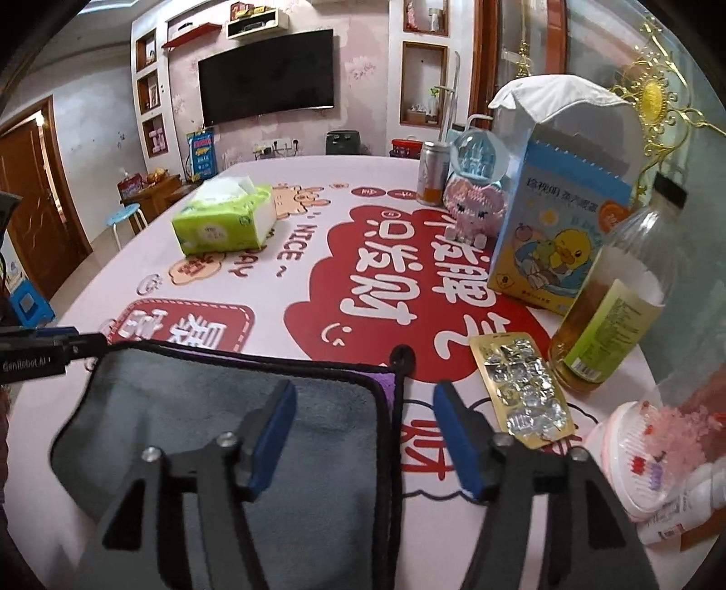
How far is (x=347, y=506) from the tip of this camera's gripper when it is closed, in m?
0.08

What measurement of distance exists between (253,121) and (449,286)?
2.23m

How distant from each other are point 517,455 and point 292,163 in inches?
32.35

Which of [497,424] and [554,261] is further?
[554,261]

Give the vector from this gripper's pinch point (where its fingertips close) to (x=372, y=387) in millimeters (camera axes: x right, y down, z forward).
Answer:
(4, 18, 65)

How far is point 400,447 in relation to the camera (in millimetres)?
178

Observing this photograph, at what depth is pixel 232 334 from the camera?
249mm

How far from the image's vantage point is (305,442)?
171mm

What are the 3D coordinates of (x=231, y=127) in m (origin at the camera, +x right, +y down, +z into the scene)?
(-1.093, -1.505, 1.702)

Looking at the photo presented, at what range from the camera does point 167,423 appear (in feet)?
0.56

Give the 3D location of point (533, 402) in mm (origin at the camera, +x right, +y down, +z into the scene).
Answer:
(139, 75, 190)

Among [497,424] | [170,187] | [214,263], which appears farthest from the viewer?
[170,187]

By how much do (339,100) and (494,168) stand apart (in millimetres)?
1783

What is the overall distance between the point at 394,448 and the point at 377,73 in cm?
209.7

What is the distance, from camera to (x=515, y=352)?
227 mm

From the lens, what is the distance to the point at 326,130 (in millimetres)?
1714

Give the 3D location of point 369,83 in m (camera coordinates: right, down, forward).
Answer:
(0.031, -1.574, 1.430)

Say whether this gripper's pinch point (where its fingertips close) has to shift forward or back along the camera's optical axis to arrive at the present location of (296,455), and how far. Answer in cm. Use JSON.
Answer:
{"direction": "forward", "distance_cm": 3.6}

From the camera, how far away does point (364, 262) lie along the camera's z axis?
33.3 centimetres

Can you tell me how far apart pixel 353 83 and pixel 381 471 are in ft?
6.98

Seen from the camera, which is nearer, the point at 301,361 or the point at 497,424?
the point at 497,424

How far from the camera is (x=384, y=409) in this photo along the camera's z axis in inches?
7.16

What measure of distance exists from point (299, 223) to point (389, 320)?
240mm

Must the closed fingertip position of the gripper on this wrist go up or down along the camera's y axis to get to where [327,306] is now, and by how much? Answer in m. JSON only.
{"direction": "up", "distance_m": 0.042}

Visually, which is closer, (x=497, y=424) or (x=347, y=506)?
(x=347, y=506)

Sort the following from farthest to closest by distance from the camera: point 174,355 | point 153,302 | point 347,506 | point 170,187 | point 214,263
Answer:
1. point 170,187
2. point 214,263
3. point 153,302
4. point 174,355
5. point 347,506

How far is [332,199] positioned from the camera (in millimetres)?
477
